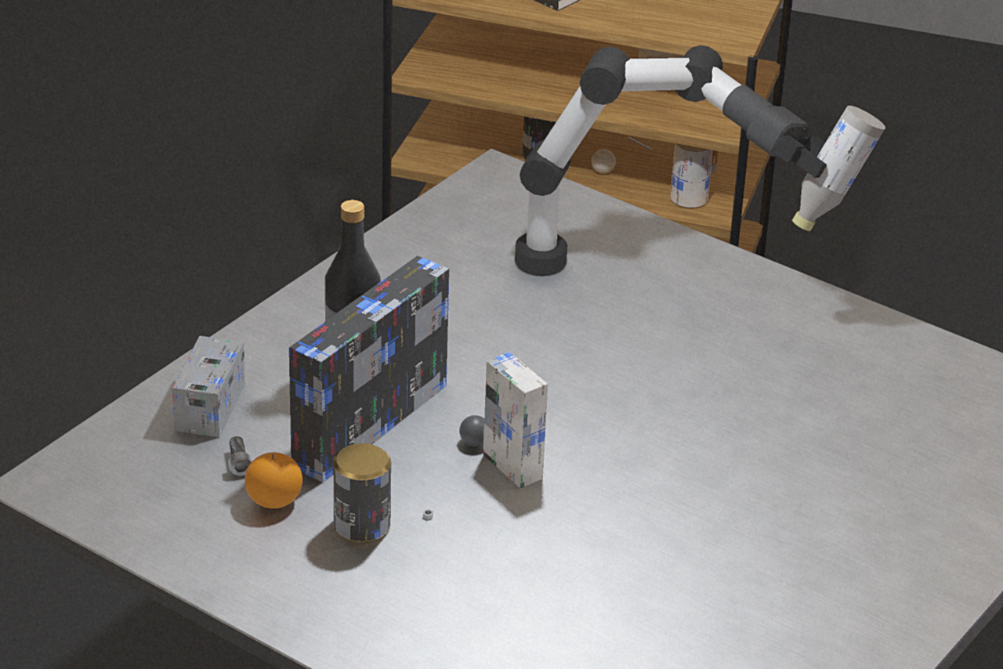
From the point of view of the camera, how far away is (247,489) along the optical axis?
3.25 m

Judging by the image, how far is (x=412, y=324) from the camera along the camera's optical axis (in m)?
3.36

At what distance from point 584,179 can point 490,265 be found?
695 mm

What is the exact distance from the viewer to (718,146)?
4.21 meters

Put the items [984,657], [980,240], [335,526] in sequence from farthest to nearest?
1. [980,240]
2. [984,657]
3. [335,526]

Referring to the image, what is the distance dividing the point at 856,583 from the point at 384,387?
26.88 inches

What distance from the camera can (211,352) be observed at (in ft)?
11.24

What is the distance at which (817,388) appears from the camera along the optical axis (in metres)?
3.53

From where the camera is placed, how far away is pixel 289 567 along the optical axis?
10.400 ft

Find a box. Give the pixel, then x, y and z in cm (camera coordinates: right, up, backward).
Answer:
(515,419), at (1.8, -11.2, -327.0)

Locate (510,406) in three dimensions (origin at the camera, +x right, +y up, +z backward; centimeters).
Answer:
(1.2, -9.5, -327.0)

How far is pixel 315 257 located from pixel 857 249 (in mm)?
1135

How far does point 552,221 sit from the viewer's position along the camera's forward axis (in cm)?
370.9

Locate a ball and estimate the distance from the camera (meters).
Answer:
[472,430], 3.362 meters

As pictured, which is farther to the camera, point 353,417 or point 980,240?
point 980,240

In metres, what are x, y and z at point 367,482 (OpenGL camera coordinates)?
(-0.169, -0.187, -3.156)

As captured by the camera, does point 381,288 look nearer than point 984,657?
Yes

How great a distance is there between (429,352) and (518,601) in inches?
17.58

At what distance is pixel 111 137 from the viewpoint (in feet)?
18.07
